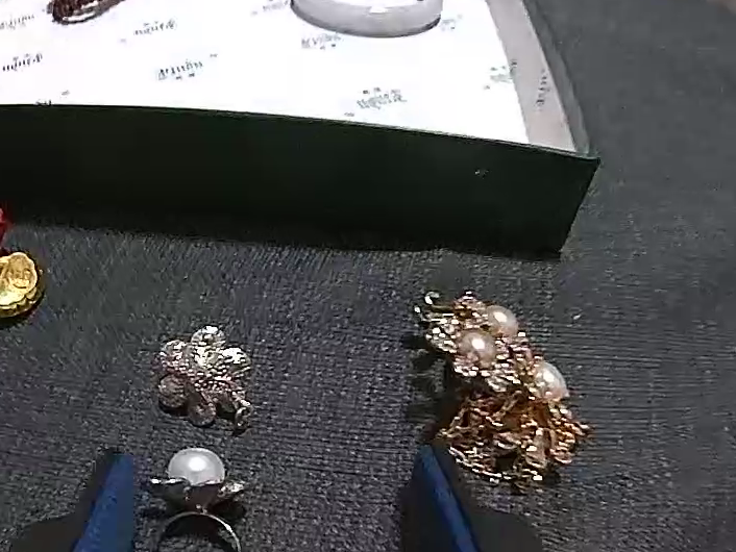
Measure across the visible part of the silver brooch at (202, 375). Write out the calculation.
Actual span ~ 2.1 cm
Edges: (201, 328), (205, 425)
Span in the image = sqrt((205 - 201)**2 + (425 - 328)**2) = 97 px
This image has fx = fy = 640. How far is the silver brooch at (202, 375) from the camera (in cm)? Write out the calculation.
Depth = focal length * actual span / span in the image = 640 * 2.1 / 97 = 13.9 cm
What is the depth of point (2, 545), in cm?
11.7
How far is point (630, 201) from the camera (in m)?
0.181
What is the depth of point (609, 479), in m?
0.124
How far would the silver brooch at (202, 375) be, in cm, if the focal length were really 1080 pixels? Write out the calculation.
Depth = focal length * actual span / span in the image = 1080 * 2.1 / 97 = 23.4 cm
